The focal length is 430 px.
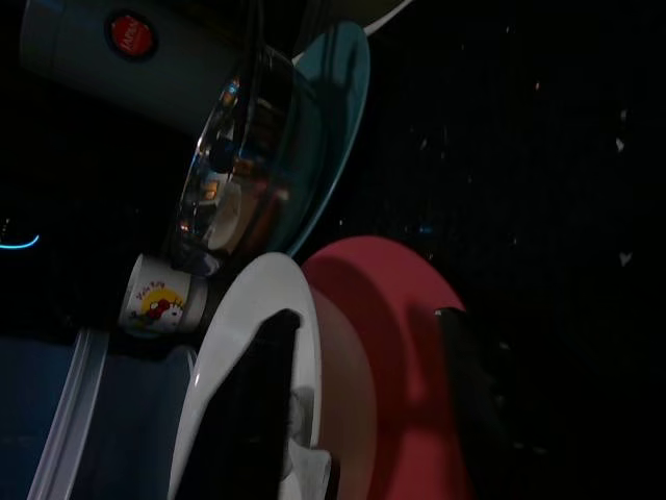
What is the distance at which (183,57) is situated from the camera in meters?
0.46

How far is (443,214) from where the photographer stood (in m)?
0.19

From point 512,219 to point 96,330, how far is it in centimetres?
36.3

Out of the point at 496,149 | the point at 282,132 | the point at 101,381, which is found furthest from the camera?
the point at 101,381

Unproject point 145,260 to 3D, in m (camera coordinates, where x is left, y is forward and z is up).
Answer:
(0.190, 0.417, -0.010)

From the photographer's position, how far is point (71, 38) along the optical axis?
1.334 feet

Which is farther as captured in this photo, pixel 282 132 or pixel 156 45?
pixel 156 45

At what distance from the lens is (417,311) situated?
0.17 meters

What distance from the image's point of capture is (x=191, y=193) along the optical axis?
1.090ft

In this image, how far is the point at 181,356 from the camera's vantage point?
0.37m

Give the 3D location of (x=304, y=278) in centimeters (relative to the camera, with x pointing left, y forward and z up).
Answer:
(1.1, 14.9, -1.0)

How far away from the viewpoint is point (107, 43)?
42.2 centimetres

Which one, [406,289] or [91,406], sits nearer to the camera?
[406,289]

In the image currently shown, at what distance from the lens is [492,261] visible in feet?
0.51

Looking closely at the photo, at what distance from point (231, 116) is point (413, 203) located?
17.4 centimetres

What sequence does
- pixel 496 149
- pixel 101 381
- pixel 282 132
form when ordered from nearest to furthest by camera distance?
pixel 496 149
pixel 282 132
pixel 101 381

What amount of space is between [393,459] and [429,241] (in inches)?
3.52

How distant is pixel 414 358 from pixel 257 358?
3.68 inches

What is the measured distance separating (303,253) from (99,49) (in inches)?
13.04

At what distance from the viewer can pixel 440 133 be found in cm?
20.4

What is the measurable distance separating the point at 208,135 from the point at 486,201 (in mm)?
246

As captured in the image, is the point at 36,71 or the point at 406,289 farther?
the point at 36,71

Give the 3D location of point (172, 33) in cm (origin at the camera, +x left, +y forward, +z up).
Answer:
(17.4, 44.5, 23.1)
